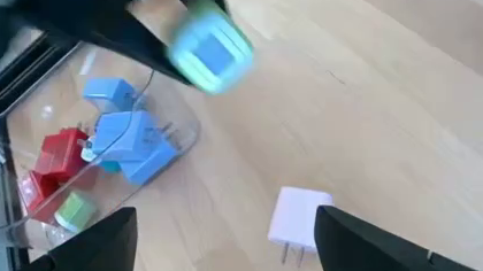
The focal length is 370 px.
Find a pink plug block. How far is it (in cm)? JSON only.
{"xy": [300, 201], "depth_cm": 29.2}
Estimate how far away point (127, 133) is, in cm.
36.9
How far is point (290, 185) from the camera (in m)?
0.328
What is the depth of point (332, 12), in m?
0.383
